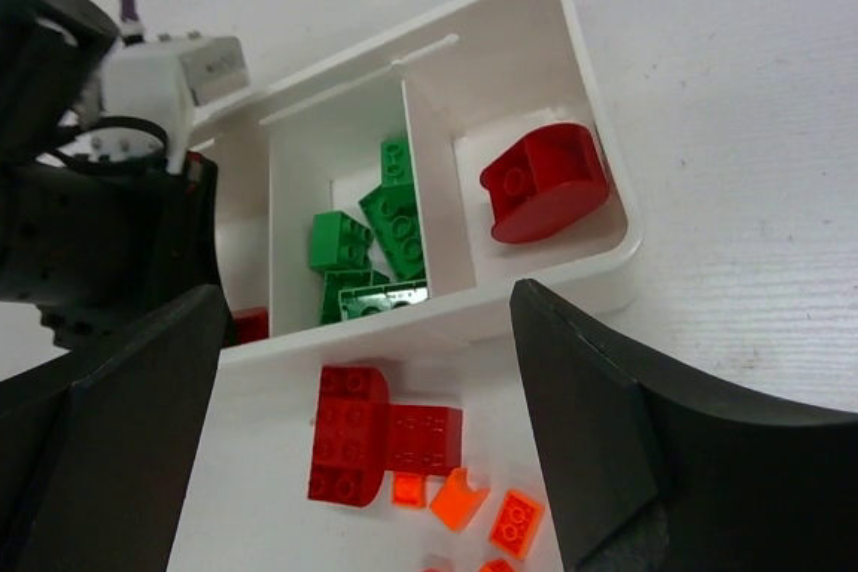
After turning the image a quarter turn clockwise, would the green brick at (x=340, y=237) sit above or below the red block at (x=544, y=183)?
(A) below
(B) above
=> (B)
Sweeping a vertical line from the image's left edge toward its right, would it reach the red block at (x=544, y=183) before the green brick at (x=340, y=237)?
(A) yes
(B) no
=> (B)
